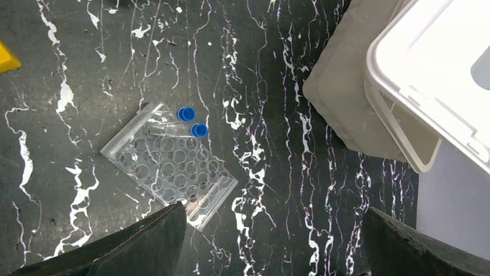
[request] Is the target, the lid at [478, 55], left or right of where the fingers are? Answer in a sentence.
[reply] Relative to the end effector, the lid at [478, 55] falls on the right.
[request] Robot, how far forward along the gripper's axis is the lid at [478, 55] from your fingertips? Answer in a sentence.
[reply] Depth-wise, along the approach, the lid at [478, 55] lies in front of the fingers by 20.6 cm.
